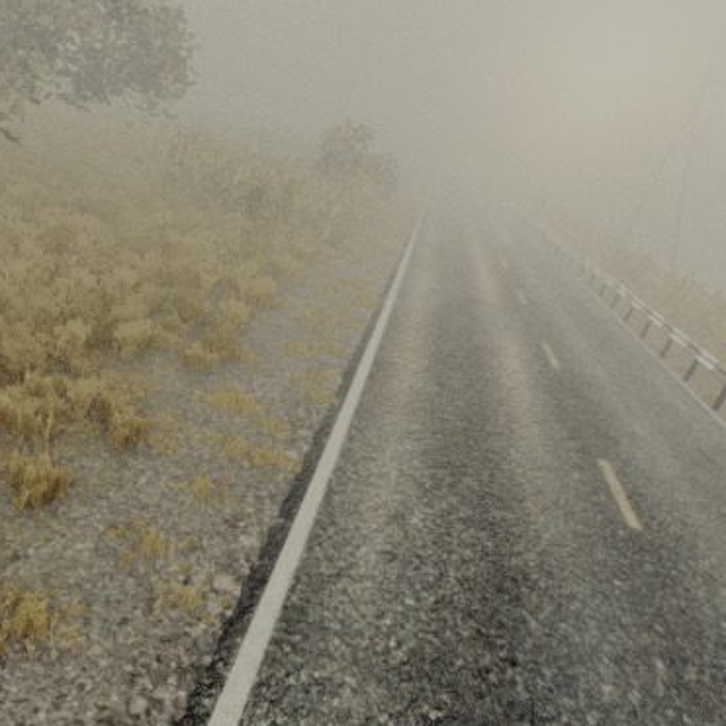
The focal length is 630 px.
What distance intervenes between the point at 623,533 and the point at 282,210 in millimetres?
13708

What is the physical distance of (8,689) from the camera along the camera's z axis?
3542 mm

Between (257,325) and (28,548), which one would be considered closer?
(28,548)

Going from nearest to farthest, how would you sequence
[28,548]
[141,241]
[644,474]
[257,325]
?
[28,548] < [644,474] < [257,325] < [141,241]

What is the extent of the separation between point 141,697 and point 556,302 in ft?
61.9

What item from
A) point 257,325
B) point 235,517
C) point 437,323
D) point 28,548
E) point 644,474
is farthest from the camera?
point 437,323

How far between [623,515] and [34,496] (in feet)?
21.7

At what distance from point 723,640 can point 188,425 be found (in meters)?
5.69

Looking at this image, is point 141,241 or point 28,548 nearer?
point 28,548

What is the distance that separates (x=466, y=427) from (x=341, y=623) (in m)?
4.64

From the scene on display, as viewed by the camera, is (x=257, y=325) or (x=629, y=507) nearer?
(x=629, y=507)

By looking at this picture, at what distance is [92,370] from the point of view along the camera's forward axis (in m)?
7.29

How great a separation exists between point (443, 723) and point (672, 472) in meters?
7.00

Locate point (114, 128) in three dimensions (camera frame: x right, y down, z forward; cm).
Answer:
(-1126, -1058, 2720)

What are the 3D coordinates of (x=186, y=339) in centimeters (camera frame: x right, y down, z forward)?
(-270, -35, 926)

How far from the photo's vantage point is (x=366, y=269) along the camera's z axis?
1741 centimetres

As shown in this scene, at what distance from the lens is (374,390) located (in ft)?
30.7

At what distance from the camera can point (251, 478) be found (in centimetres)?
648

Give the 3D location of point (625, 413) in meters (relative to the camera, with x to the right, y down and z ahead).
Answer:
(4.63, 0.93, 11.91)

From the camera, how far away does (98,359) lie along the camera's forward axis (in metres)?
7.73

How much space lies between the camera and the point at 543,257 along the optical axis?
31.8m
